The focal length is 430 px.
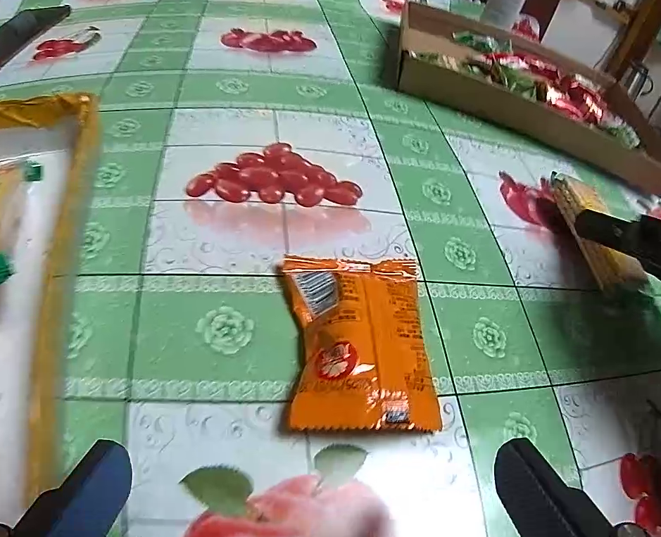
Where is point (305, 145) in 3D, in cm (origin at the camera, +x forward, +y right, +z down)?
(26.1, -1.5, -7.6)

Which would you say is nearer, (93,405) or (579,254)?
(93,405)

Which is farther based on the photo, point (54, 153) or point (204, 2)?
point (204, 2)

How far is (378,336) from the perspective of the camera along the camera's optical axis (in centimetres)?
16.6

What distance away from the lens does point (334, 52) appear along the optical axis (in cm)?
37.0

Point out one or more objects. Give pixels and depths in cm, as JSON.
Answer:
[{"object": "orange snack pack", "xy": [362, 362], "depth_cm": 15.7}, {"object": "phone", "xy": [6, 42], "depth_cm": 30.4}, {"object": "yellow-rimmed tray", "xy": [73, 222], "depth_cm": 15.9}]

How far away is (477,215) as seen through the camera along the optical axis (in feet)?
0.844

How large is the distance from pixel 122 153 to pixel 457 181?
209mm

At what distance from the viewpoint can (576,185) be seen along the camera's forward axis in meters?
0.274

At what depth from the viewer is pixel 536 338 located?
20.7 centimetres

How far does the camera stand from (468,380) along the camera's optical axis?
0.601 ft

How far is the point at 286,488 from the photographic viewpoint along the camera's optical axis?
138mm

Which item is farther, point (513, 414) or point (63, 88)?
point (63, 88)

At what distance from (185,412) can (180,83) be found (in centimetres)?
24.3

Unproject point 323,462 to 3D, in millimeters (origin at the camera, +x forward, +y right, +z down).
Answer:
(147, -2, 70)

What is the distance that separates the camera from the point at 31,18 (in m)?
0.343

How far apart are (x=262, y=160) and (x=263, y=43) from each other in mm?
185

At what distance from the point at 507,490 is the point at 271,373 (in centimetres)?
10.0
